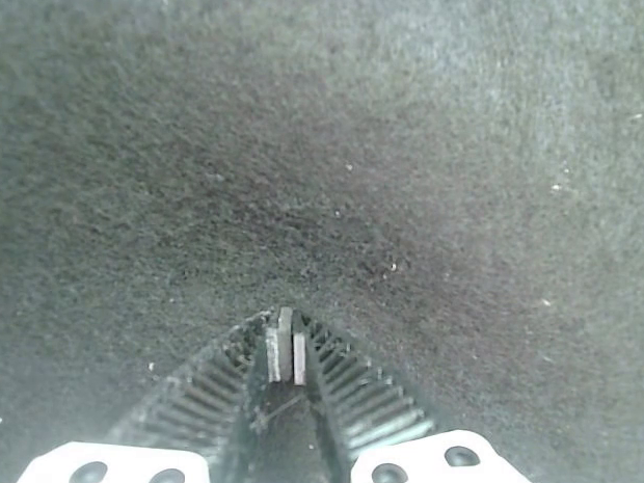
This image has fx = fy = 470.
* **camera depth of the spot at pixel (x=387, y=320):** 15 centimeters
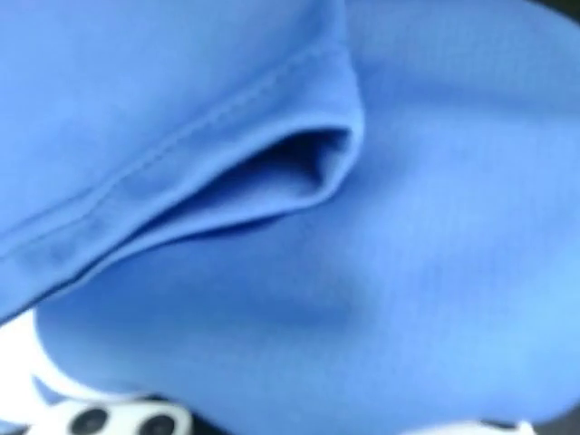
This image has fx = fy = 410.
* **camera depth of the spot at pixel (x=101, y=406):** 7 centimeters
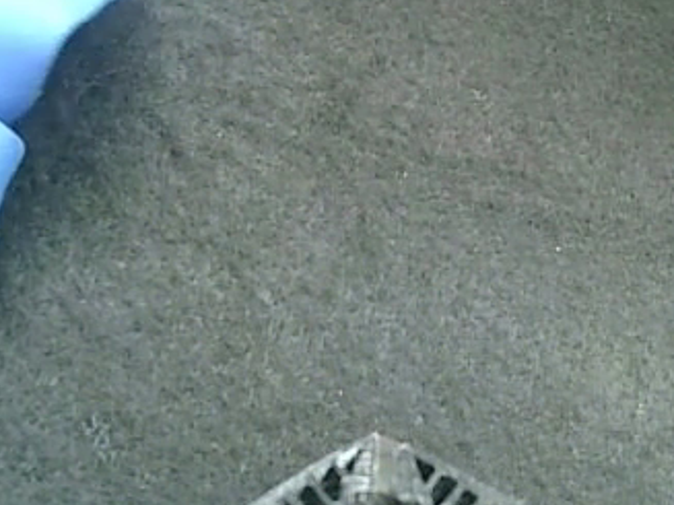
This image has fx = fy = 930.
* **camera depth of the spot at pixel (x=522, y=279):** 19 centimeters
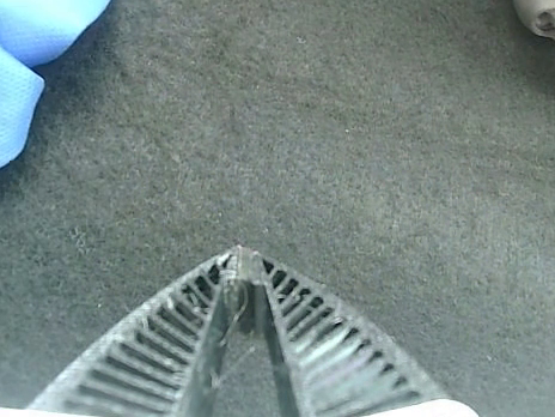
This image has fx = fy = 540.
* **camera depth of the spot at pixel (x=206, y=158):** 19 centimeters
